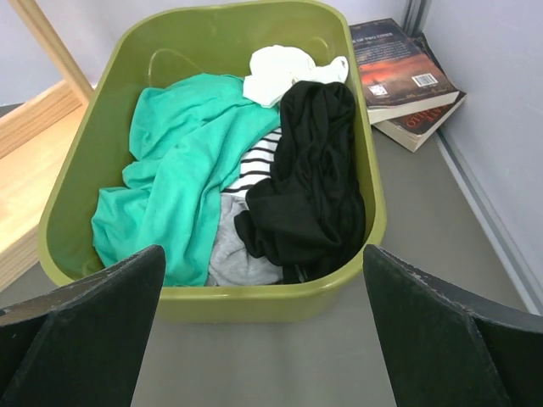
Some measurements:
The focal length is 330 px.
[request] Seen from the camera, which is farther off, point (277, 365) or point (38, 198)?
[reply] point (38, 198)
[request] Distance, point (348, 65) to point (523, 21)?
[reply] 207 mm
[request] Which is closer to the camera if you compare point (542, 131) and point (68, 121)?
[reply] point (542, 131)
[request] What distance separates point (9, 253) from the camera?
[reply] 403 mm
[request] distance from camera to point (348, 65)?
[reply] 353 mm
